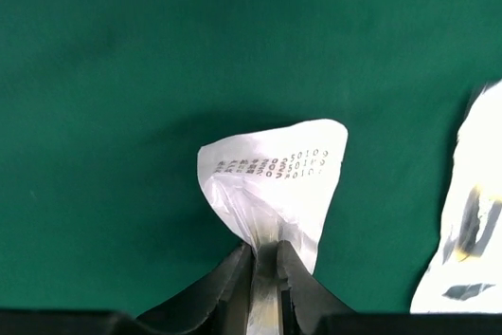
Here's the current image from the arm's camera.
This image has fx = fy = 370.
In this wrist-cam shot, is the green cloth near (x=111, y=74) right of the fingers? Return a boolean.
False
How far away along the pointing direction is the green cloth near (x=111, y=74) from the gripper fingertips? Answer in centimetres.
2.5 centimetres
